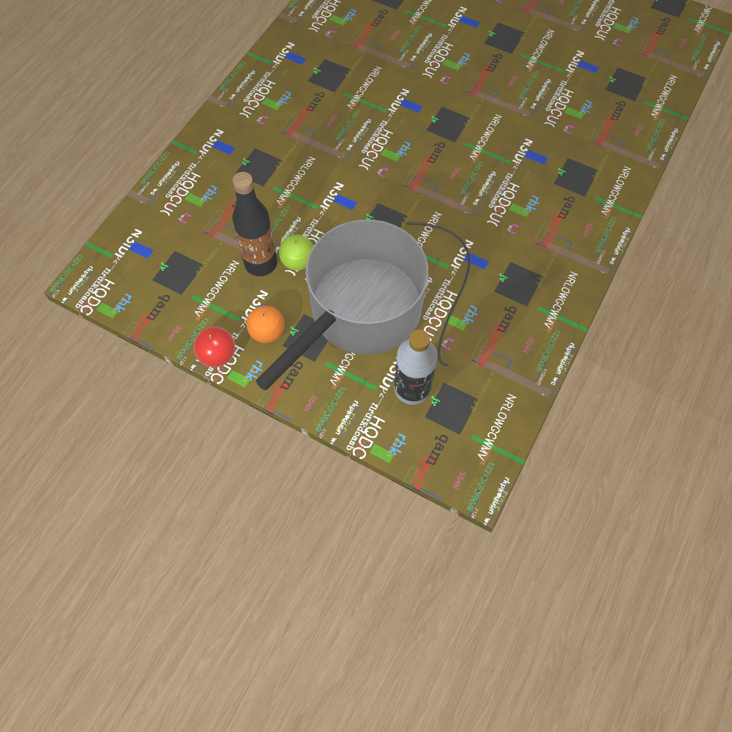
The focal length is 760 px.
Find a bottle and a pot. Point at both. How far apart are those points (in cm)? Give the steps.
Bottle: pixel (252, 228), depth ≈ 124.3 cm
Pot: pixel (360, 290), depth ≈ 135.3 cm
Difference across the image ≈ 19.7 cm
Depth difference = 135.3 - 124.3 = 11.0 cm
Distance = √(difference across the image² + depth difference²) = √(19.7² + 11.0²) = 22.6 cm
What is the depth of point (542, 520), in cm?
207.1
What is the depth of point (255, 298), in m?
1.35
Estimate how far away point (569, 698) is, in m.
1.88
